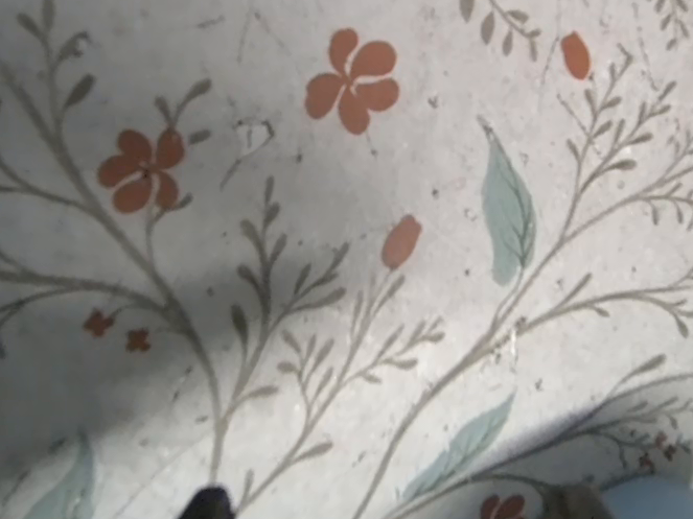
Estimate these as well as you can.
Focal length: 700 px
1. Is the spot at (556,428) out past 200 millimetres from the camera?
no
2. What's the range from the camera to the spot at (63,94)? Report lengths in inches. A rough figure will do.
I'd estimate 4 inches.
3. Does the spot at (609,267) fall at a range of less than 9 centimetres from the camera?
no
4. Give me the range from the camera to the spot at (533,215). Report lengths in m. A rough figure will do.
I'd estimate 0.14 metres.
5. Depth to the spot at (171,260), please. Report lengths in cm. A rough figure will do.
Around 11 centimetres.
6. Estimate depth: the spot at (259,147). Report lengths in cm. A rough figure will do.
Approximately 11 centimetres.
